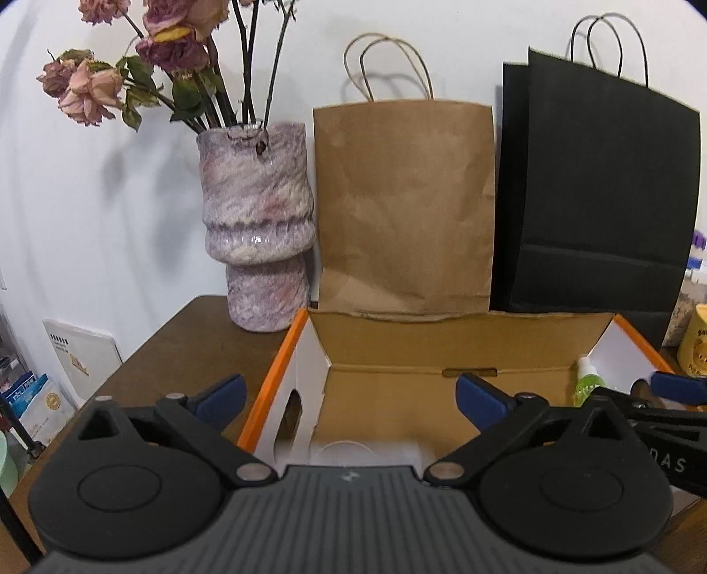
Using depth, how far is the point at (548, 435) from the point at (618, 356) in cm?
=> 26.7
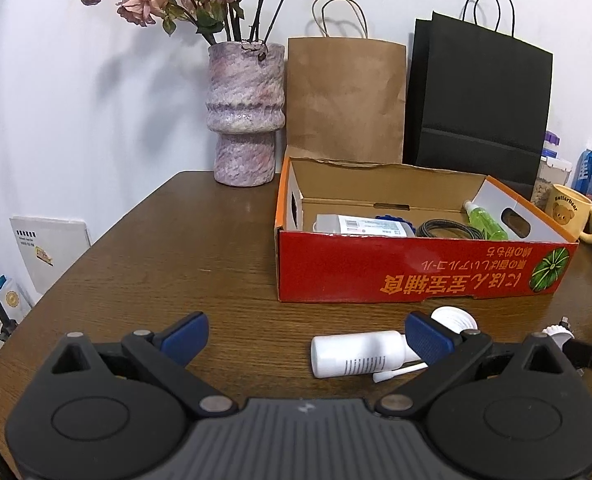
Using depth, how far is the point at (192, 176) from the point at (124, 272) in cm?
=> 32.0
